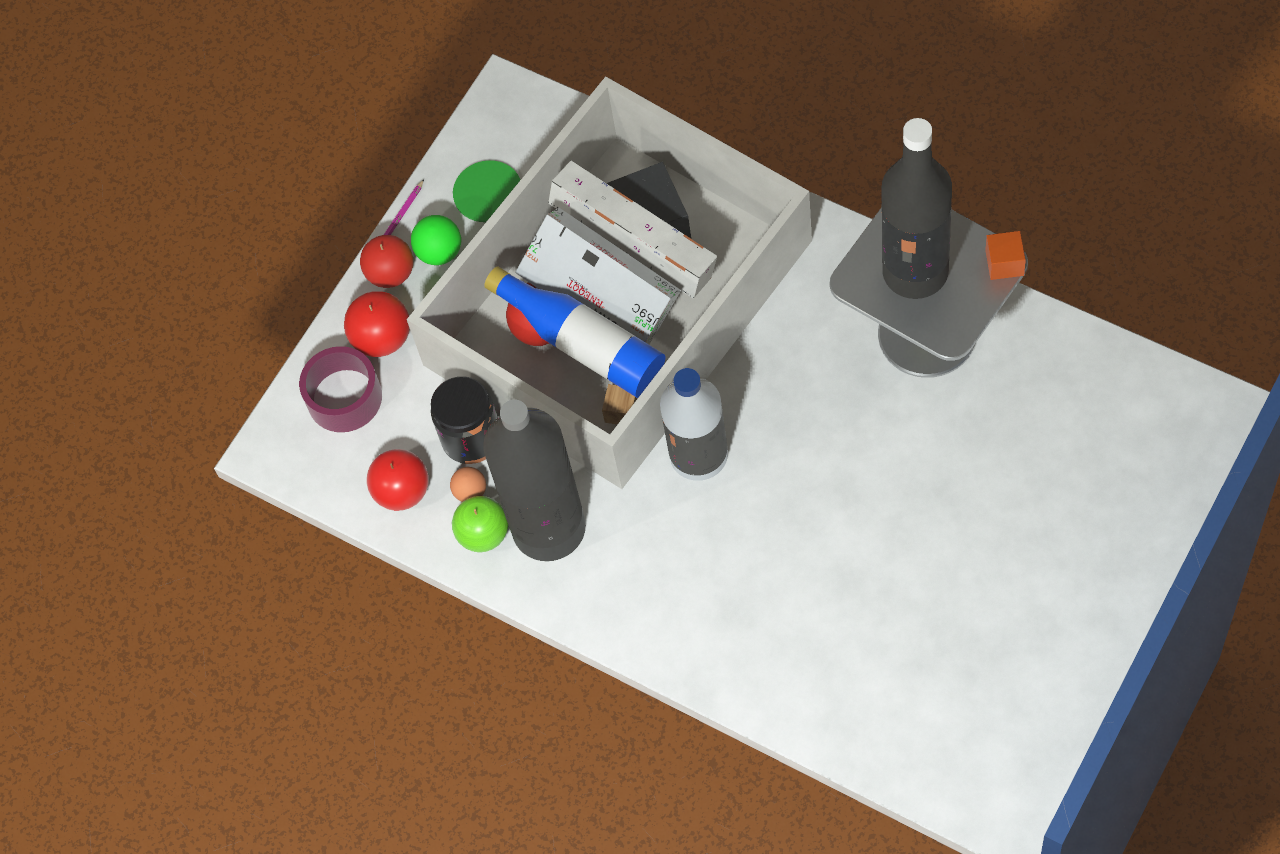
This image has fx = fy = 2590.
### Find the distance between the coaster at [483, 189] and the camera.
Maybe 325 cm.

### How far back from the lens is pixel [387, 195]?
I'd say 429 cm.

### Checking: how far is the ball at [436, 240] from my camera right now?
Depth: 316 cm.

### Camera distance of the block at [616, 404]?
307 cm, roughly.

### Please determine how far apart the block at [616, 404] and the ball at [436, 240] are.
I'd say 31 cm.

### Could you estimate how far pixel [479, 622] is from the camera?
395 cm.

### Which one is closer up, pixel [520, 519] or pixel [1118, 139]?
It looks like pixel [520, 519] is nearer.

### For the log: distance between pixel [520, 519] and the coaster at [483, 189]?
Around 52 cm.

